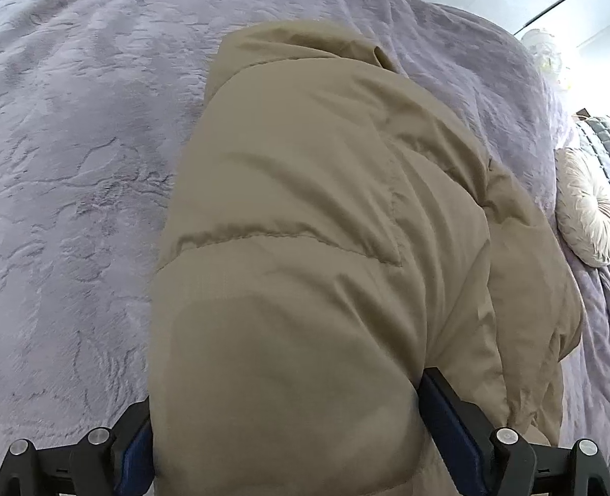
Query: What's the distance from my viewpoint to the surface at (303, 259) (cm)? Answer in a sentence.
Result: Along the camera's viewing axis, the surface at (303, 259) is 8.3 cm out.
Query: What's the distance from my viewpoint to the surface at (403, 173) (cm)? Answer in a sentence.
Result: Along the camera's viewing axis, the surface at (403, 173) is 10.5 cm out.
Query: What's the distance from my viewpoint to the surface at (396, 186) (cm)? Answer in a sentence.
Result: Along the camera's viewing axis, the surface at (396, 186) is 10.2 cm out.
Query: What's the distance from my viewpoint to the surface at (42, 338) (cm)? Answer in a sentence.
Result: Along the camera's viewing axis, the surface at (42, 338) is 10.9 cm out.
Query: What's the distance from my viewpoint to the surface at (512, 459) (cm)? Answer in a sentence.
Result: Along the camera's viewing axis, the surface at (512, 459) is 5.2 cm out.
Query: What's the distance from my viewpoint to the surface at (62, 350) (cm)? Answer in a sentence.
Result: Along the camera's viewing axis, the surface at (62, 350) is 11.3 cm out.
